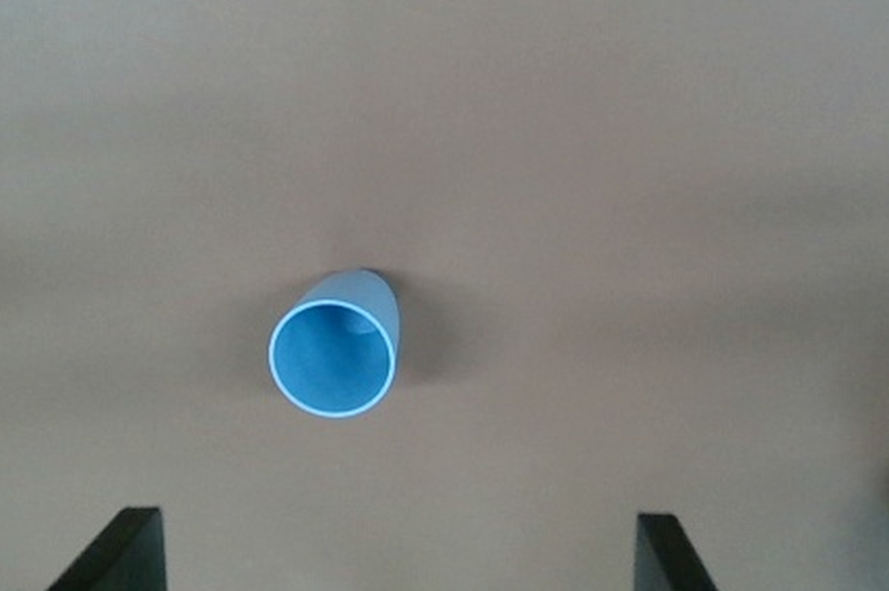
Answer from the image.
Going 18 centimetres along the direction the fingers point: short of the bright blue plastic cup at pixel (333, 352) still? yes
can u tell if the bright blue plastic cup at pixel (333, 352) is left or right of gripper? left
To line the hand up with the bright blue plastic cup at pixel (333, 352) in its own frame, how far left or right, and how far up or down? left: 7.5 centimetres; down: 6.6 centimetres
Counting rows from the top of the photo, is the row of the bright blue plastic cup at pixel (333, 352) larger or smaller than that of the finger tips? smaller
